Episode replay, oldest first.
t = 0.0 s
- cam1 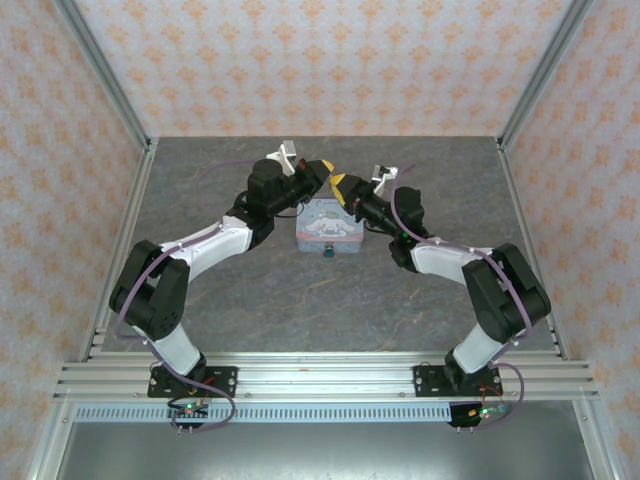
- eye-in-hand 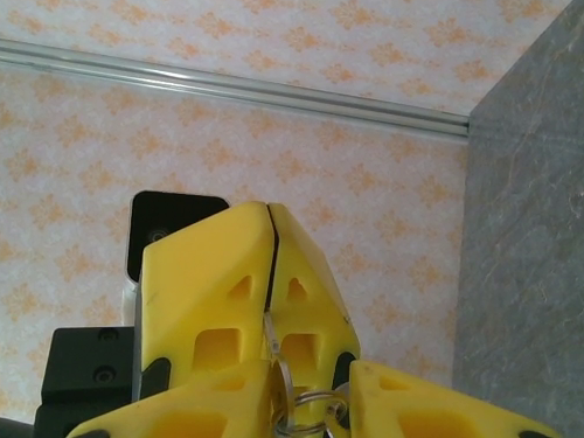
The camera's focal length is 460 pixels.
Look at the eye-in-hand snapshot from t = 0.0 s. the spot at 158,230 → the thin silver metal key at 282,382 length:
12 centimetres.
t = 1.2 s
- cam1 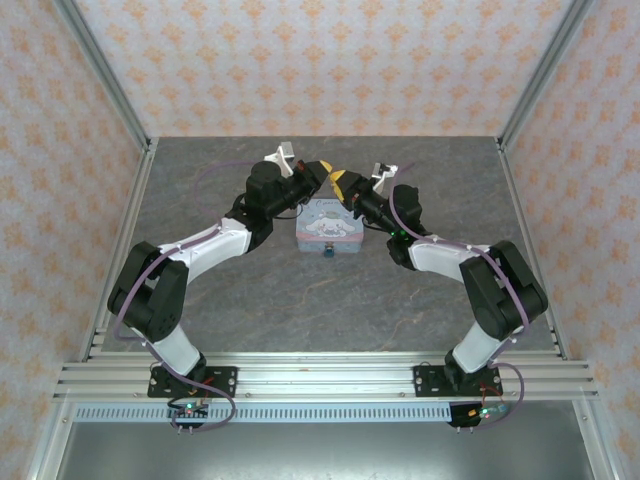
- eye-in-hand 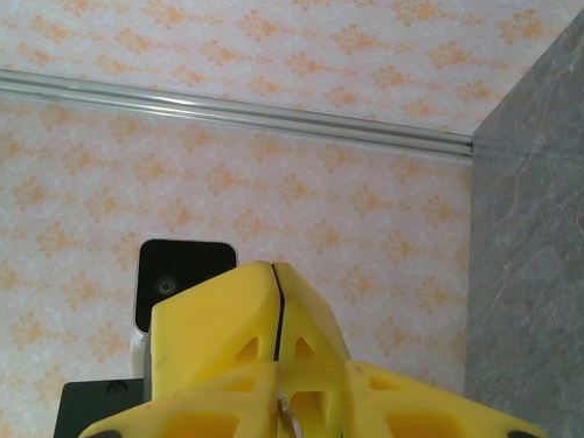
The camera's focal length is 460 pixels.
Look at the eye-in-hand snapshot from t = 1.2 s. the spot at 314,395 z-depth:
10 centimetres.
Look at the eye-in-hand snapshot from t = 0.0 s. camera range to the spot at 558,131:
44 centimetres.
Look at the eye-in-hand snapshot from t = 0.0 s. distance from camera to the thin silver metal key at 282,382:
9 centimetres.
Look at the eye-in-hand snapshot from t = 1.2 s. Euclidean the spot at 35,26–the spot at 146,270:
63 centimetres.
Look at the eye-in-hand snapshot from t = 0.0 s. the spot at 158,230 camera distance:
19 centimetres.
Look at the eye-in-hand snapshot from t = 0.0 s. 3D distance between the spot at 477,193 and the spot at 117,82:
61 centimetres.
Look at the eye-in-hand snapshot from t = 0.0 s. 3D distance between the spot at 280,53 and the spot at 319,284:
64 centimetres.
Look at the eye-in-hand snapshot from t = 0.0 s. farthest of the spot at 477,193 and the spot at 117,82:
The spot at 117,82.
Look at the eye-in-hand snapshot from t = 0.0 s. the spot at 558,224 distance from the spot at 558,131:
10 centimetres.
